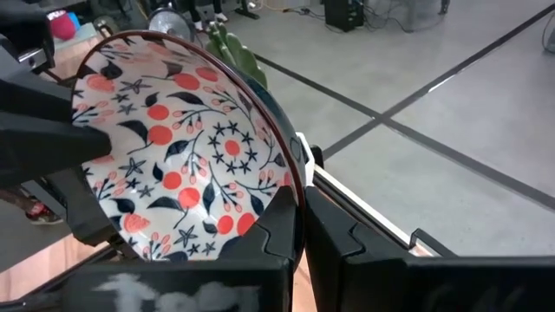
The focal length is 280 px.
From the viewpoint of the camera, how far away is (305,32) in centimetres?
312.8

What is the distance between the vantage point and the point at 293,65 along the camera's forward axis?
2624 mm

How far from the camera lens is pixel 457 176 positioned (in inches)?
55.82

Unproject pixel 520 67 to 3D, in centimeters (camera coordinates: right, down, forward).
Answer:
(167.4, -60.9, 191.8)

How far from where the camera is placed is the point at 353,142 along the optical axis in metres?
1.75

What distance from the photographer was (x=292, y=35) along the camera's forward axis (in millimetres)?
3148

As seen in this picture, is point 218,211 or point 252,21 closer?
point 218,211

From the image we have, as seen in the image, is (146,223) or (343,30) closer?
(146,223)

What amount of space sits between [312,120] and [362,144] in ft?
1.37

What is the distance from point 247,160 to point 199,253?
0.06 meters

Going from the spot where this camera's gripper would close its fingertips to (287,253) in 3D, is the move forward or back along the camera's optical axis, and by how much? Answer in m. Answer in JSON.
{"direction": "back", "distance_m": 0.049}

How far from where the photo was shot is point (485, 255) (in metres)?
1.13

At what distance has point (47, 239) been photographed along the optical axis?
1.63 m

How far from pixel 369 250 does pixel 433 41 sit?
2.90 meters

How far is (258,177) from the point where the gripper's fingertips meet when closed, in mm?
46

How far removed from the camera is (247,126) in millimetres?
144

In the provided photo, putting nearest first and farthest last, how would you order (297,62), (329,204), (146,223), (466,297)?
(466,297), (329,204), (146,223), (297,62)

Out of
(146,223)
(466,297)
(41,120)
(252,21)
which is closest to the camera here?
(466,297)

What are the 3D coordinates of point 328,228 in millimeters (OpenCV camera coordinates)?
(13, 19, 73)

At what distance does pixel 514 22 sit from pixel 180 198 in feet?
10.54

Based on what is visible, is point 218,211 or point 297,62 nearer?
point 218,211

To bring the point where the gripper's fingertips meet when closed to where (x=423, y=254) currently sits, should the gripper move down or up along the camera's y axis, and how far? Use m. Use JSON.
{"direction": "down", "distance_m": 0.088}

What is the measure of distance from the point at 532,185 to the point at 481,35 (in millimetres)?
1614

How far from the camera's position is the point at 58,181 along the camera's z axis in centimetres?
41.3

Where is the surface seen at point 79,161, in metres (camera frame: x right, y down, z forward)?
(-0.103, 0.003, 0.146)

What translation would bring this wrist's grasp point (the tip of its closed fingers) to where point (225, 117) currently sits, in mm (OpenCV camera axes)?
(-37, -39, 38)

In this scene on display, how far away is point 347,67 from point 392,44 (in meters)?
0.52
